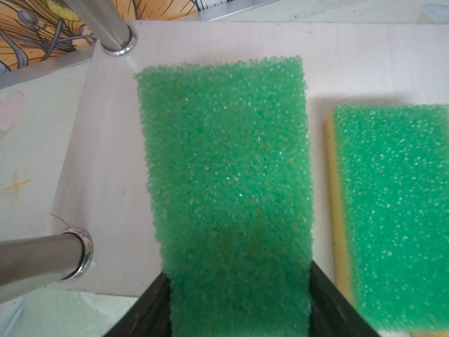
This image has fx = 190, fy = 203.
Query: wrist view, how much up or down to line the jaws with the green sponge @ [225, 128]? (in cm) Just the number. Count down as positive.
Result: -6.3
Query: Need the left-right offset of the green sponge @ [225, 128] wrt the fingertips. (in cm) Just the number. Count left as positive.
Result: +0.6
Query: What is the projected distance from the fingertips to the green sponge @ [225, 128] along the approach direction? (in cm) Just the number.
Result: 2.0
